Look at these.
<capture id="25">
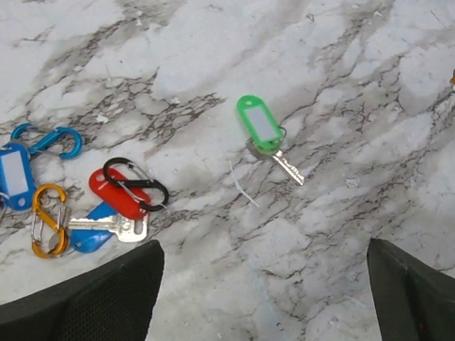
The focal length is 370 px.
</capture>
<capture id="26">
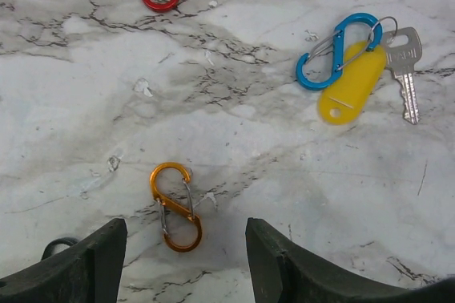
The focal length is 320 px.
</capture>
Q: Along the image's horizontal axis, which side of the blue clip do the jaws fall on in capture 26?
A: left
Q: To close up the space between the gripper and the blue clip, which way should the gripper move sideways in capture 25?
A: left
